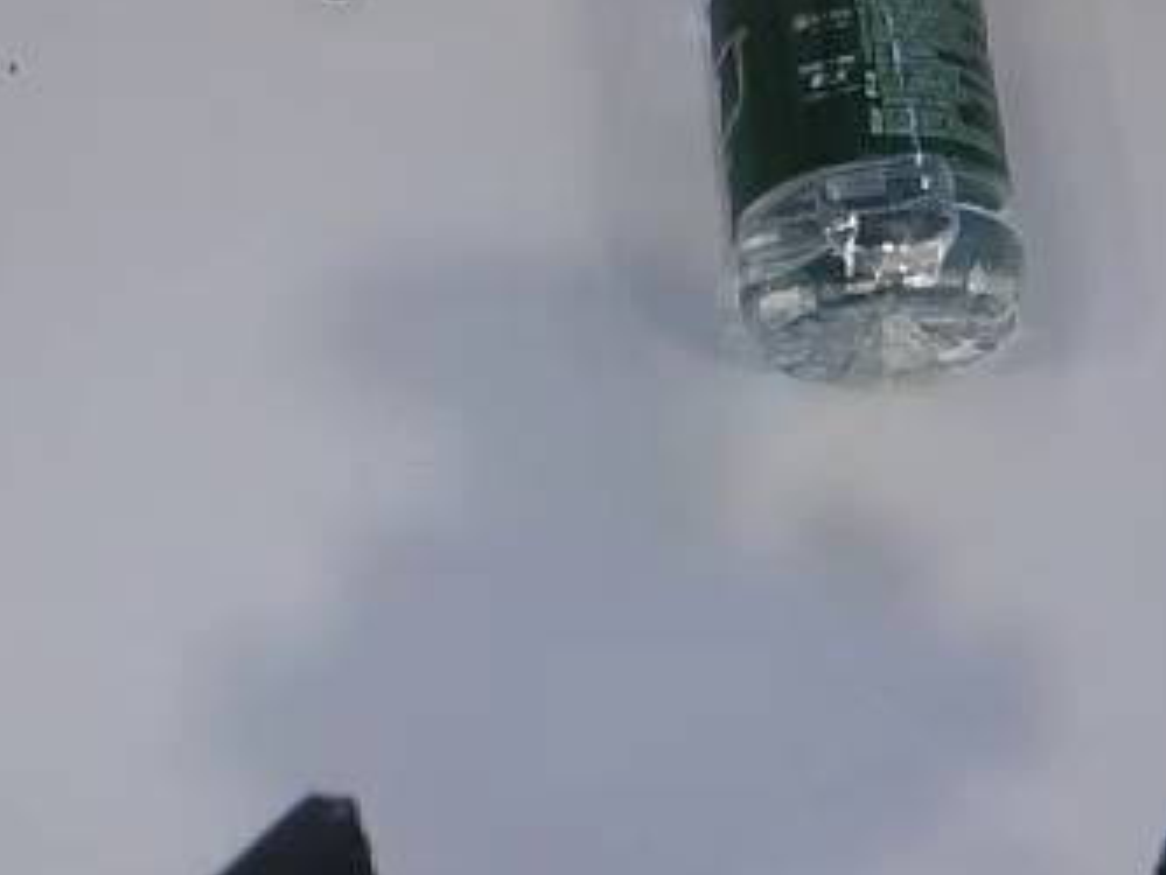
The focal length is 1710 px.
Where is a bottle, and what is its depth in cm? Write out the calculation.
Position in the image: (849, 40)
Edge pixels: (708, 58), (986, 20)
Apparent size = sqrt((986 - 708)^2 + (58 - 20)^2) = 281 px
Actual size ≈ 5.8 cm
Distance = focal length * actual size / apparent size = 1710 * 5.8 / 281 = 35.3 cm
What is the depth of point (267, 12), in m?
0.41
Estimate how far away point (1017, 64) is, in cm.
40.8
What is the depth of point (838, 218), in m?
0.34
